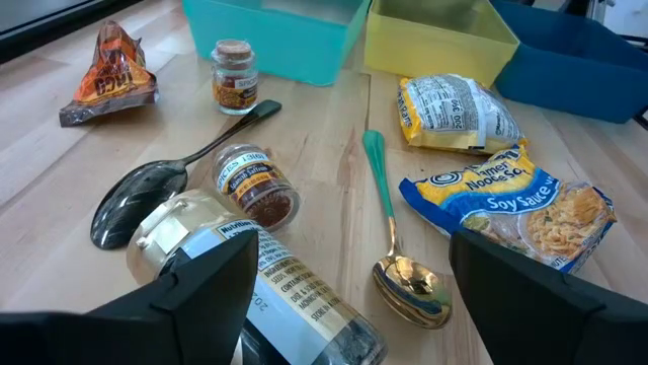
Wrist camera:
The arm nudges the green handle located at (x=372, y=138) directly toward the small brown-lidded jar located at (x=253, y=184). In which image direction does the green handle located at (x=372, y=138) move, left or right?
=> Left.
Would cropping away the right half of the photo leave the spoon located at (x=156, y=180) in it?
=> Yes.
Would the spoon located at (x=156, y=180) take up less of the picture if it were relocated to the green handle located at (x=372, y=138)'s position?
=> Yes.
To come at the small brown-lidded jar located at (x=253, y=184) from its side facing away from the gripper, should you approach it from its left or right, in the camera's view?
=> Left.
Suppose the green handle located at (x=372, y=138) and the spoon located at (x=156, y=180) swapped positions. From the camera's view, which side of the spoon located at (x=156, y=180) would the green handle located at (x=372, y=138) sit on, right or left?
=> Left.
